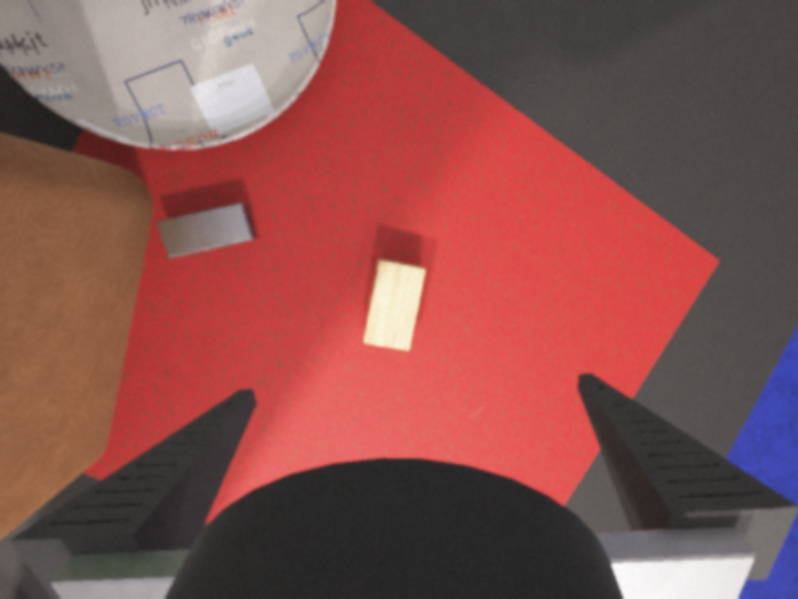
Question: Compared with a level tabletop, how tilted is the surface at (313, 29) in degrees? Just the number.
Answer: 31

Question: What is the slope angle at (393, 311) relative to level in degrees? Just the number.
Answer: 0

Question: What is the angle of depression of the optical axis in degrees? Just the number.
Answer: 81

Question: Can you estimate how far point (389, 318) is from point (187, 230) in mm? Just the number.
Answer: 137

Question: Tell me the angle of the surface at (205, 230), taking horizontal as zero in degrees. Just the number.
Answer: 0

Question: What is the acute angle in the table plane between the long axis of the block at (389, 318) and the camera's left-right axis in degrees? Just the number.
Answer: 79

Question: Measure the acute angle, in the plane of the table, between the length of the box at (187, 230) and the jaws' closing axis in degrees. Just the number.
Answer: 10

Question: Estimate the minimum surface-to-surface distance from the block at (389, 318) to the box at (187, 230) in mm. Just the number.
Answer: 81

